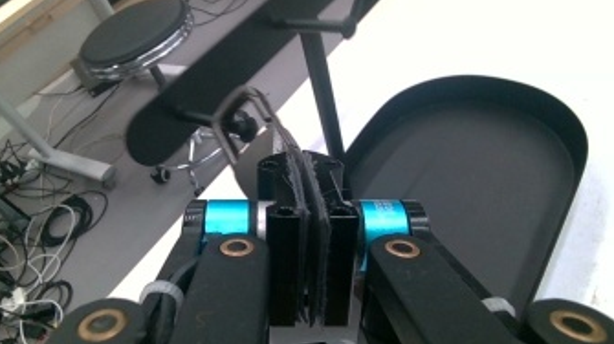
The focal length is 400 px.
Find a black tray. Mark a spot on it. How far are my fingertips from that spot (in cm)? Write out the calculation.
Where the fingertips would meet: pixel (296, 209), depth ≈ 11.4 cm
Black tray: pixel (471, 147), depth ≈ 33.2 cm
Ahead = object depth - fingertip depth = 33.2 - 11.4 = 21.8 cm
Right of the fingertips ≈ 16.6 cm
Down from the fingertips ≈ -3.8 cm
Straight-line distance = √(ahead² + right² + down²) = √(21.8² + 16.6² + (-3.8)²) = 27.7 cm
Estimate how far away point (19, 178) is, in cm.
162.3
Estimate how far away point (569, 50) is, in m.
0.372
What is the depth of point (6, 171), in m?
1.621
